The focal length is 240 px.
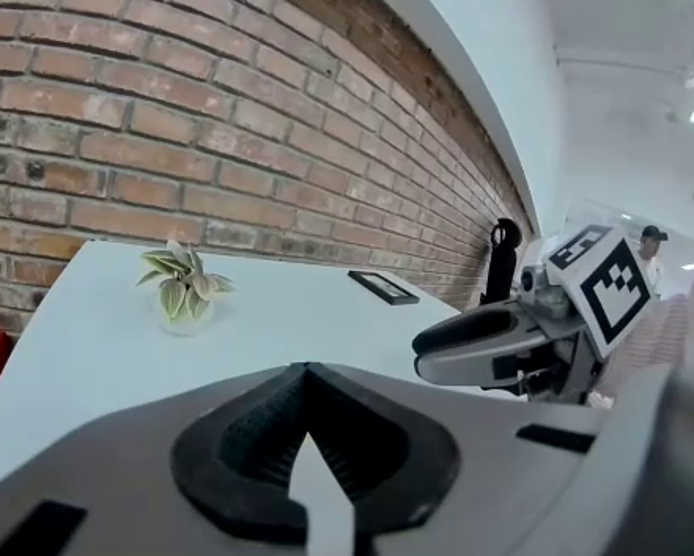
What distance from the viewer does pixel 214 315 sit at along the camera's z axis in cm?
25.3

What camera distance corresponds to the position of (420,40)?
0.49 m

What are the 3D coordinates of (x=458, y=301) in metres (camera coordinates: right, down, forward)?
(0.714, 0.161, 1.513)

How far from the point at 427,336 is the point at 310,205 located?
383 mm

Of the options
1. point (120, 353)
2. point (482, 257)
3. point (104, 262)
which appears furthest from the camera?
point (482, 257)

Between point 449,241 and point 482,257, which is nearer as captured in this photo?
point 449,241

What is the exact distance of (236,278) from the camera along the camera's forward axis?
36.0 cm

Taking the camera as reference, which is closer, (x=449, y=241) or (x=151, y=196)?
(x=151, y=196)

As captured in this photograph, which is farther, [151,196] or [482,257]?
[482,257]

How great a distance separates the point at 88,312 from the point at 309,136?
1.554 feet

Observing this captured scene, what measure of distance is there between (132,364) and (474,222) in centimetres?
138.6

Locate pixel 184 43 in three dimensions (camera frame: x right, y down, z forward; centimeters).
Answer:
(-24.2, -37.0, 20.6)

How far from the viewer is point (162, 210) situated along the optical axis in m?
0.31

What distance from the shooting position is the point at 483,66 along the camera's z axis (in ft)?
1.71

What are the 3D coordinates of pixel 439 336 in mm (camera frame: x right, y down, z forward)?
(92, 58, 236)

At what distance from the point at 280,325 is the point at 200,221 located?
0.826ft

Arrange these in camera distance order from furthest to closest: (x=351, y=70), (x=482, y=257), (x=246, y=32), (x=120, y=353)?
(x=482, y=257), (x=351, y=70), (x=246, y=32), (x=120, y=353)

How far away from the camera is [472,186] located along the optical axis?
102.2 centimetres

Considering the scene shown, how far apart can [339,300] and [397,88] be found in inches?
22.38

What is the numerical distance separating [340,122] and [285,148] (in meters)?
0.15

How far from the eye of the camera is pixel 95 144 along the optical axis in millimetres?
194

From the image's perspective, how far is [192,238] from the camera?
1.213ft

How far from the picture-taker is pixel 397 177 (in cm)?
65.8
